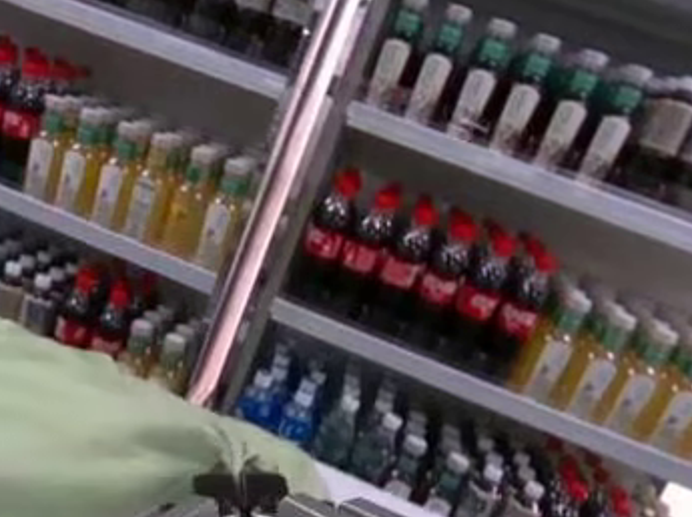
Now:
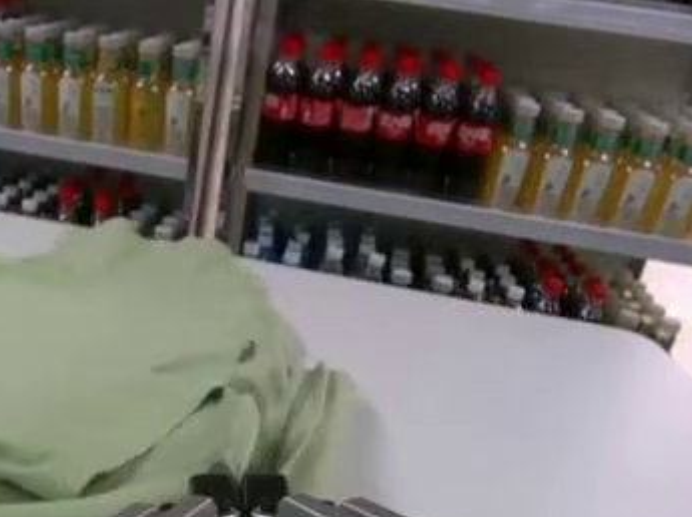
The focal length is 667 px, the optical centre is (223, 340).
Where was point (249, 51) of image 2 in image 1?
[303, 181]
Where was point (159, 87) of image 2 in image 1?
[203, 195]
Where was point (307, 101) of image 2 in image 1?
[352, 244]
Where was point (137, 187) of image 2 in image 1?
[158, 288]
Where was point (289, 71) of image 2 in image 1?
[340, 210]
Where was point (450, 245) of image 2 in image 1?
[468, 417]
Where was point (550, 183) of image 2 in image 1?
[590, 384]
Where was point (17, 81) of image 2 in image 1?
[60, 157]
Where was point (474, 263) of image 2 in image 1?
[493, 445]
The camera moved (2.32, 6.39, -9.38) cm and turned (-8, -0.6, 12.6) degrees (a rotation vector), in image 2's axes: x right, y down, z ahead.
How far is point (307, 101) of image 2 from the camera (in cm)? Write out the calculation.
Match in image 1: (352, 244)
Lens distortion: small
Without the rotation = (352, 244) rotated by (8, 0.6, -12.6) degrees = (328, 119)
Parallax in x = 328 - 307 = 21 px
Pixels from centre = 328 - 223 = 105 px
Depth = (focal length * move right - pixels from centre * move ahead) / parallax = (667 * 2.32 - 105 * (-9.38)) / 21 = (1547.44 - (-984.9)) / 21 = 2532.34 / 21 = 120.6 cm
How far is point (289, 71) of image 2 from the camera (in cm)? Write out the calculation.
Match in image 1: (340, 210)
Lens distortion: small
Without the rotation = (340, 210) rotated by (8, 0.6, -12.6) degrees = (309, 86)
Parallax in x = 309 - 289 = 20 px
Pixels from centre = 309 - 223 = 86 px
Depth = (focal length * move right - pixels from centre * move ahead) / parallax = (667 * 2.32 - 86 * (-9.38)) / 20 = (1547.44 - (-806.68)) / 20 = 2354.12 / 20 = 117.7 cm
